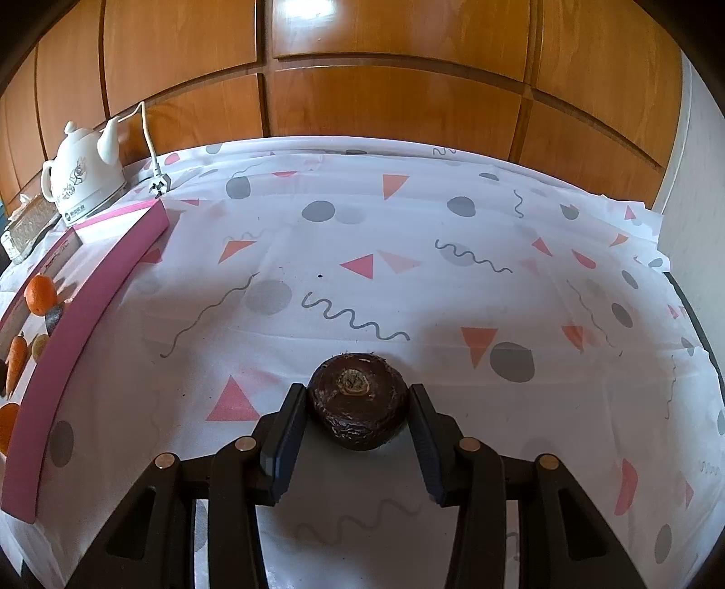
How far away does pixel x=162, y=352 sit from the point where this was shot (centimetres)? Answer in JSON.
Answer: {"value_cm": 13.3}
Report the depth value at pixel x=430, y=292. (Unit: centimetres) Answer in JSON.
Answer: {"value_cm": 17.8}
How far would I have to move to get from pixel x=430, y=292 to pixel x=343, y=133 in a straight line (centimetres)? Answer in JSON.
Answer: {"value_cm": 31.0}
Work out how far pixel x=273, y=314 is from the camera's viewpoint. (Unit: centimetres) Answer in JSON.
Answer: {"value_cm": 15.9}
